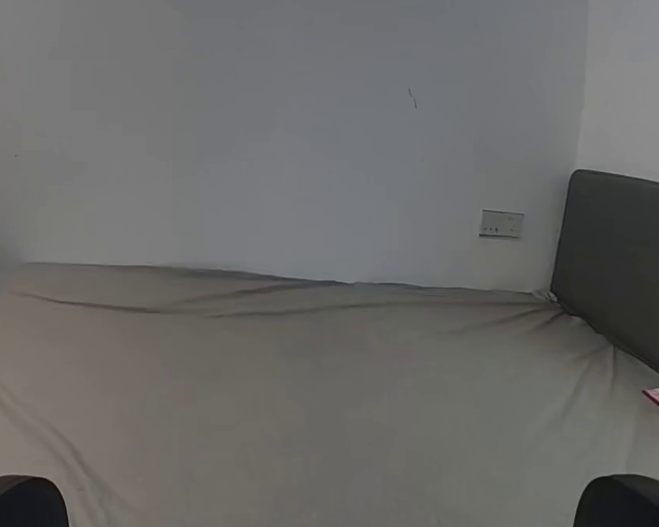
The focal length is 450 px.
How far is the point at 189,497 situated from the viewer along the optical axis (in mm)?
552

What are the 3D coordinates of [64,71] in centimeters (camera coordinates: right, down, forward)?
(-88.3, -64.3, 123.5)

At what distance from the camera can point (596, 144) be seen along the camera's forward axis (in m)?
1.38

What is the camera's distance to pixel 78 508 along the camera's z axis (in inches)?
19.10

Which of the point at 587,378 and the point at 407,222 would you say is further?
the point at 407,222

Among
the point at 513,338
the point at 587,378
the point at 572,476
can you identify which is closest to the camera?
the point at 572,476

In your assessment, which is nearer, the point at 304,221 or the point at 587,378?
the point at 587,378

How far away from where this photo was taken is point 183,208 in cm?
141.1

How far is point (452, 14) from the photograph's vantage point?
4.331 feet

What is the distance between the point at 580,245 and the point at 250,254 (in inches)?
45.25

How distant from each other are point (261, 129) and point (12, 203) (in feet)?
3.10

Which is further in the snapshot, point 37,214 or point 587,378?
point 37,214

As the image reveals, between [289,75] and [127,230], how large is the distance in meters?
0.74

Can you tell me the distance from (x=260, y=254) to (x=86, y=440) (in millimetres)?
931

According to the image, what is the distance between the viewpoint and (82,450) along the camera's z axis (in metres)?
0.60

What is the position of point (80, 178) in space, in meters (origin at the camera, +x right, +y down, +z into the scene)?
(-0.840, -0.287, 1.342)

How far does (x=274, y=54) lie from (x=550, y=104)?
0.99 meters

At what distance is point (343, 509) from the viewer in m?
0.57

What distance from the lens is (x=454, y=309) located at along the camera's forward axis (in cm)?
138.1

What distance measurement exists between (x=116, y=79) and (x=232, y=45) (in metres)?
0.40

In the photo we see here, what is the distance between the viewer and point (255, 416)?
0.76 meters

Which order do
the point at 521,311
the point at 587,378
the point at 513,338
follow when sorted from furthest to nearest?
1. the point at 521,311
2. the point at 513,338
3. the point at 587,378

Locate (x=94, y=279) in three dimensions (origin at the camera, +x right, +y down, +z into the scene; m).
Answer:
(-0.752, 0.050, 1.304)
